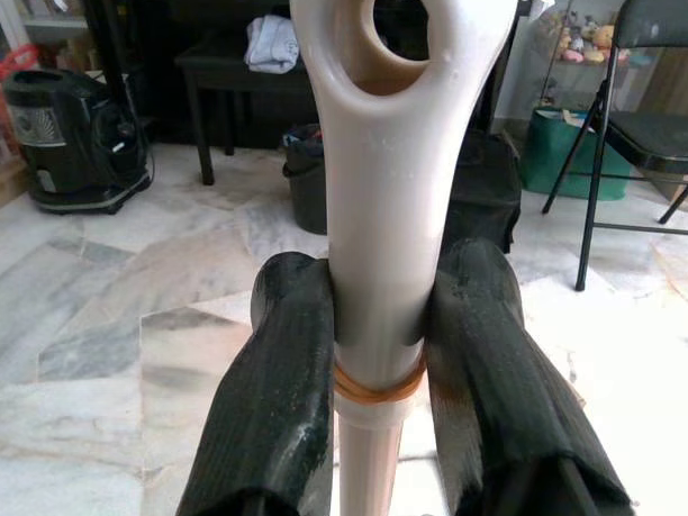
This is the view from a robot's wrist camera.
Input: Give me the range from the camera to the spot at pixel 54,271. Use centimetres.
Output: 121.8 centimetres or so.
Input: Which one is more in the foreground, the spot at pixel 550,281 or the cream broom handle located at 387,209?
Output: Looks like the cream broom handle located at 387,209.
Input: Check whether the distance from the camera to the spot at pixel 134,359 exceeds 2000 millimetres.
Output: no
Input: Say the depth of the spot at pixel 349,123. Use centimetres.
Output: I'd say 6.7 centimetres.
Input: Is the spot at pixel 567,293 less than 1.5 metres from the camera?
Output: yes
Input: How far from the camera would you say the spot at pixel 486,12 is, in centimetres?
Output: 5.9 centimetres.
